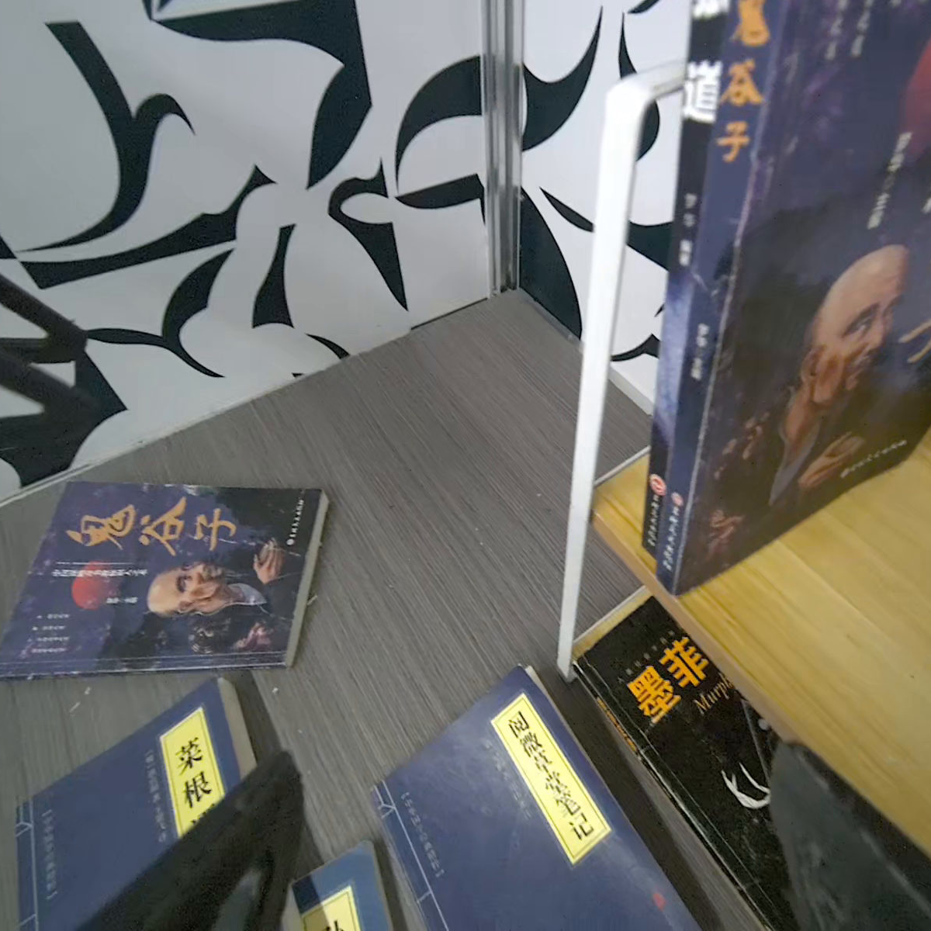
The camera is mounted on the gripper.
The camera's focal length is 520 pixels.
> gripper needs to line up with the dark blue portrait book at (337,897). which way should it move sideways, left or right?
left
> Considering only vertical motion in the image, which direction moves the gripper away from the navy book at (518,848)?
up
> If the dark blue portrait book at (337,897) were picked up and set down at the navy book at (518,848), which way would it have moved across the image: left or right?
right
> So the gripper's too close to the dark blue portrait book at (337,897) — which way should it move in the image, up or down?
up
